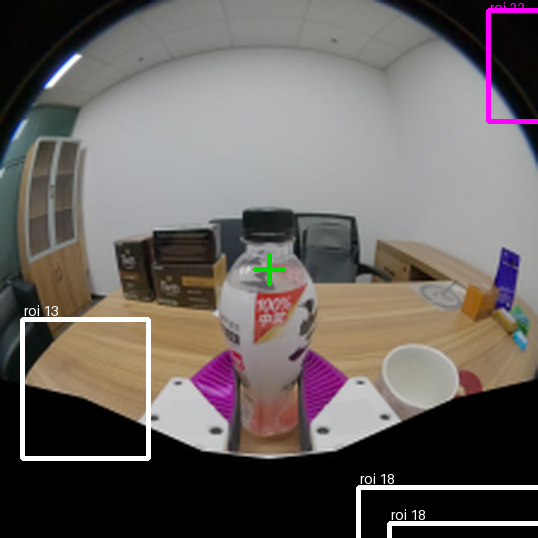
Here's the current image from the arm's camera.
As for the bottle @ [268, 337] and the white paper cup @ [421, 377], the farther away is the white paper cup.
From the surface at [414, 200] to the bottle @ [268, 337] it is 6.1 ft.
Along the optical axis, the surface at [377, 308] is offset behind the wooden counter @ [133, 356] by 0.5 ft.
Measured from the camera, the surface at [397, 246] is 3.6 ft away.
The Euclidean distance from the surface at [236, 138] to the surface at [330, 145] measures 2.4 ft.
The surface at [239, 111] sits 4.3 ft from the camera.
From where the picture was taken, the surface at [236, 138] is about 4.5 ft away.
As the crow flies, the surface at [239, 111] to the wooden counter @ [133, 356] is 5.7 ft.
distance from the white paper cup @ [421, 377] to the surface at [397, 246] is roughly 3.8 ft
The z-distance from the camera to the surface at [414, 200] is 4.5 ft.
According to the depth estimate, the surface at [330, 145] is 4.6 ft from the camera.
